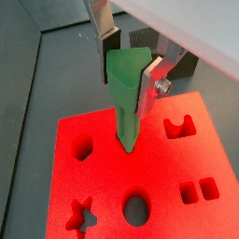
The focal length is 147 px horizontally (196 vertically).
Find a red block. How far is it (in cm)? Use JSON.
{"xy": [172, 168], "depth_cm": 18.4}
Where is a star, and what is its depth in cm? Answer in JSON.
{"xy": [82, 216], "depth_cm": 20.6}
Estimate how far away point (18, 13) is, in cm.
38.1
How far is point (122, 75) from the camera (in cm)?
12.5
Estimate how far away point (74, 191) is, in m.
0.184
